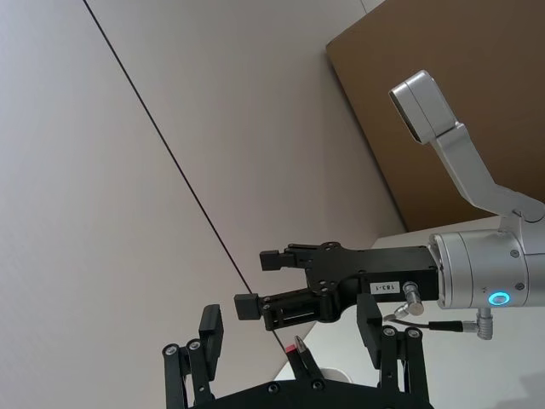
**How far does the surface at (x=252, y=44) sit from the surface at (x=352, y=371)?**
673mm

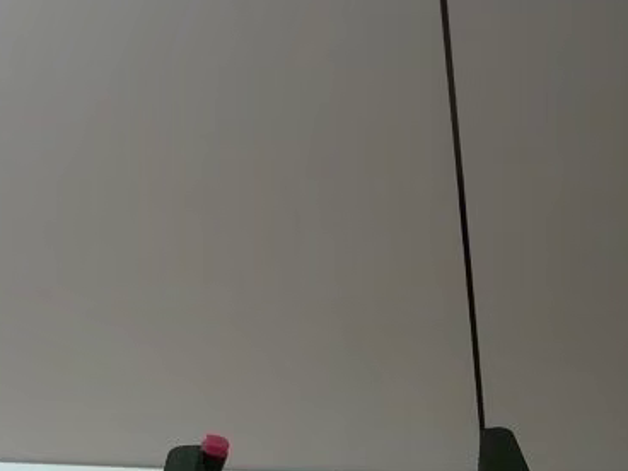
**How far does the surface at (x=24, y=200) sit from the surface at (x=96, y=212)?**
72mm

